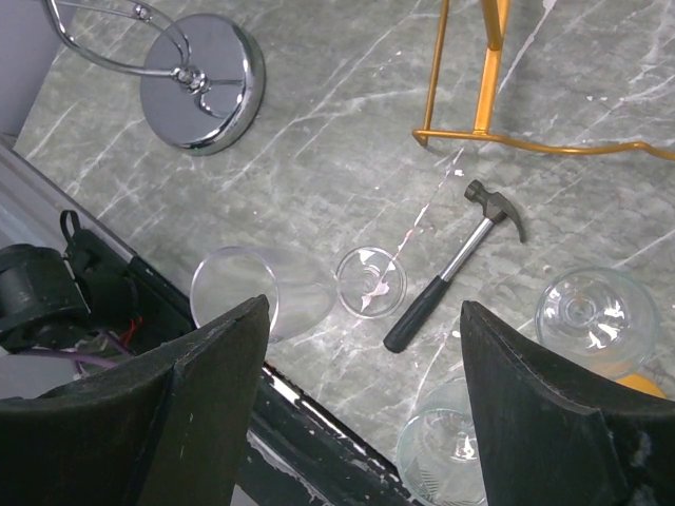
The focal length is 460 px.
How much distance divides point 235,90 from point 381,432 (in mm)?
363

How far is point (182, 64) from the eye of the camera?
47.0cm

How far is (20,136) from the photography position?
2.026 ft

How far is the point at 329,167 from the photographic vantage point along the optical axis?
0.447 meters

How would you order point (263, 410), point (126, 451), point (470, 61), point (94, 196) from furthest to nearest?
point (94, 196)
point (263, 410)
point (470, 61)
point (126, 451)

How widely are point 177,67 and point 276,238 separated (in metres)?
0.200

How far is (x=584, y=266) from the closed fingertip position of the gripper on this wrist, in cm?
28.2

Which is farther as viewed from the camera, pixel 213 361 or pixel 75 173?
pixel 75 173

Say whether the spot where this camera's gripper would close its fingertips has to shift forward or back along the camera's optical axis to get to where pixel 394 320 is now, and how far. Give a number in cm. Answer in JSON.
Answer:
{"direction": "forward", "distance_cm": 26.9}

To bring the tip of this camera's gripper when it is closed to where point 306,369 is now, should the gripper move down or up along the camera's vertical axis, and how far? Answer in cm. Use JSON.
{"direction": "down", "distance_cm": 9.6}

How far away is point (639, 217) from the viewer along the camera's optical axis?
341 millimetres

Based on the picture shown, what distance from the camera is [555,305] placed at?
0.353m

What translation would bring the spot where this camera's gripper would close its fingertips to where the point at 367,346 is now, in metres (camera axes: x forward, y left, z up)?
(0.279, -0.021, -0.069)

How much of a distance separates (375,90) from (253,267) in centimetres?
26.6

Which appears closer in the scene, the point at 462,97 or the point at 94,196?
the point at 462,97

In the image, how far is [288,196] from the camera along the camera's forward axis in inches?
18.28

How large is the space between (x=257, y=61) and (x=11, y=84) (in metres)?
0.357

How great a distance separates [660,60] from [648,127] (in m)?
0.054

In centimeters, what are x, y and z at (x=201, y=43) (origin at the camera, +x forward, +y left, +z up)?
(48.7, 14.0, 21.8)

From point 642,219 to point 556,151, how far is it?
0.286 ft

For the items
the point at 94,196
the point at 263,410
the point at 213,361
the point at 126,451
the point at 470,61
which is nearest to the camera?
the point at 126,451

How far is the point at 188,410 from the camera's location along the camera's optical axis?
0.090 metres

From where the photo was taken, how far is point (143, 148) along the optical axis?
0.538 m

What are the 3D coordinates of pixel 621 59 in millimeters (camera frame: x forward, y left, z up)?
(349, -231, 158)

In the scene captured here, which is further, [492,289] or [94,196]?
[94,196]

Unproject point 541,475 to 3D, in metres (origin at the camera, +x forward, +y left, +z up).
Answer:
(0.070, -0.033, -0.036)

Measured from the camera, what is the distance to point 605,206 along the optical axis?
0.351 m
